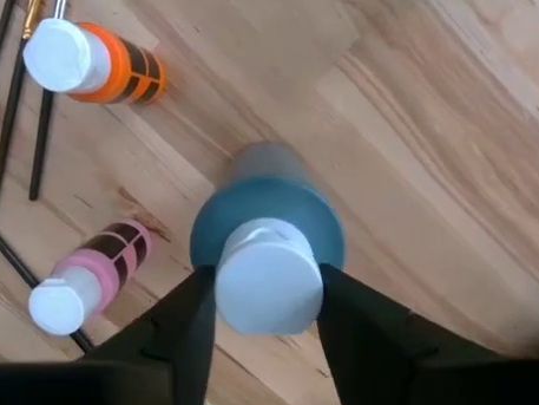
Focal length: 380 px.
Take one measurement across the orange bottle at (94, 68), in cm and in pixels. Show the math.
Actual size ≈ 3.2 cm
Endpoints: (83, 100), (108, 30)
Size in the image = √((108 − 83)² + (100 − 30)²) = 74 px
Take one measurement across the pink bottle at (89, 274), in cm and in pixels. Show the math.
Actual size ≈ 3.1 cm
Endpoints: (70, 255), (113, 298)
Size in the image = √((113 − 70)² + (298 − 255)²) = 61 px
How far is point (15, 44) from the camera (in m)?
0.239
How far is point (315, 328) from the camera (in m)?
0.272
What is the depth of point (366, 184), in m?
0.244
